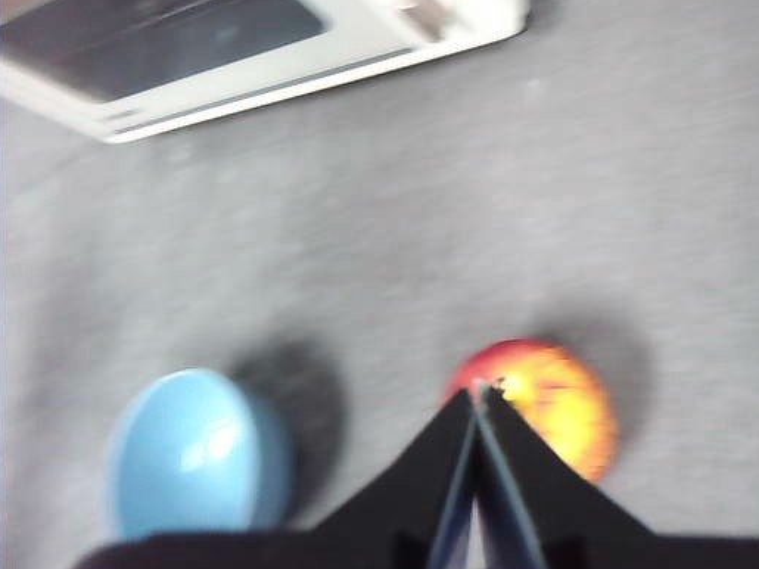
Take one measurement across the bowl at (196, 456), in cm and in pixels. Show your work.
True size ≈ 11.0 cm
Edge pixels: (113, 457), (288, 444)
Apparent size = √((288 - 113)² + (457 - 444)²) = 175 px
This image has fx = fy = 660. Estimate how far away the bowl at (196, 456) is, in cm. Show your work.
Depth = focal length · true size / apparent size = 660 · 11.0 / 175 = 41.5 cm
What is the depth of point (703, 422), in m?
0.305
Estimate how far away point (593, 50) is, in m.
0.383
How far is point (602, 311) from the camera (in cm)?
34.1
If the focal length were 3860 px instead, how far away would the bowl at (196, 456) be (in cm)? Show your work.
Depth = focal length · true size / apparent size = 3860 · 11.0 / 175 = 242.6 cm
